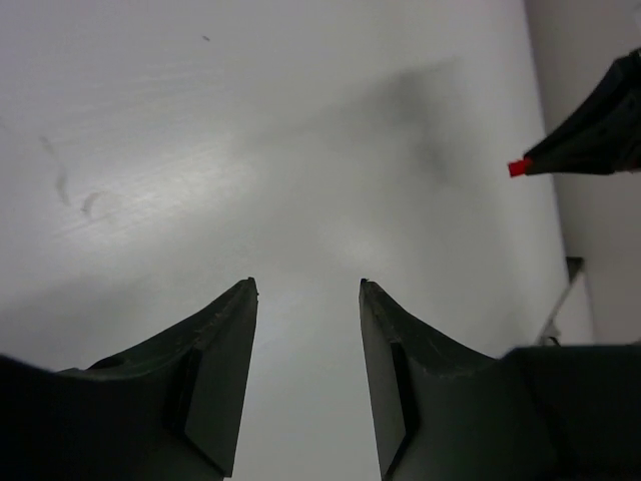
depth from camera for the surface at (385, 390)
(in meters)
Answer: 0.092
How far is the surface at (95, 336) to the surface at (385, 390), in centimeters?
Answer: 19.8
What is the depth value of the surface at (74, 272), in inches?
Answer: 8.6
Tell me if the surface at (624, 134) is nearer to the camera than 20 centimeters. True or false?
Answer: False
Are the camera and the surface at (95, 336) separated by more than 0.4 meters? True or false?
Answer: False
